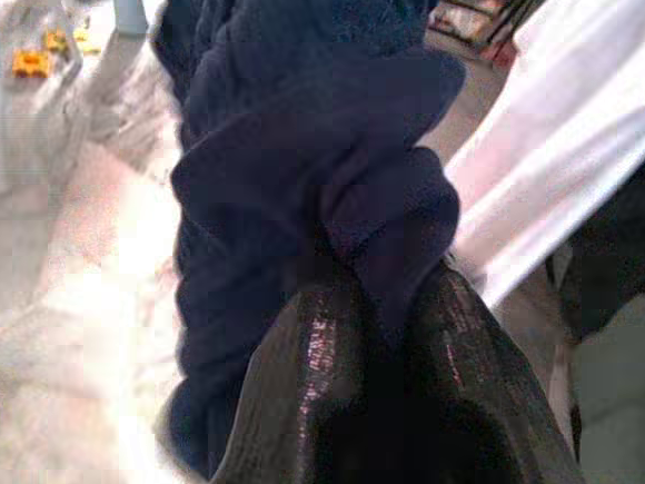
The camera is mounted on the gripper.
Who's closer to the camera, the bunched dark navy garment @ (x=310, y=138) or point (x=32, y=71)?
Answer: the bunched dark navy garment @ (x=310, y=138)
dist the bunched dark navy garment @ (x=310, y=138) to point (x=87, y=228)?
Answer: 90.2 centimetres
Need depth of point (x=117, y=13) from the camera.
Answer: 114.9 centimetres
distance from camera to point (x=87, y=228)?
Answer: 87.0 centimetres
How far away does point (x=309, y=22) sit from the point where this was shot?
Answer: 8.9 centimetres
